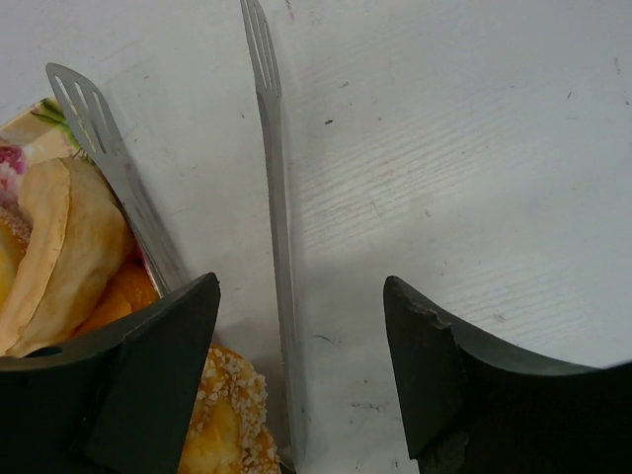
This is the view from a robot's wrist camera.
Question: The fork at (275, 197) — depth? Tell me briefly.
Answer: It's 22.4 cm away.

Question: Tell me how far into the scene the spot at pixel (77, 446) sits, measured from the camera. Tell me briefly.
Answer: Roughly 6.7 cm.

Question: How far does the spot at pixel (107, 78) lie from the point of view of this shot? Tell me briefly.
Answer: Looks like 24.4 cm.

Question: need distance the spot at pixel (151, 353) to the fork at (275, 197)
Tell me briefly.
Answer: Approximately 14.3 cm.

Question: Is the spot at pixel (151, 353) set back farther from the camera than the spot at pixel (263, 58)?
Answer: No

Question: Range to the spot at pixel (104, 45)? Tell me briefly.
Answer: I'd say 24.3 cm.

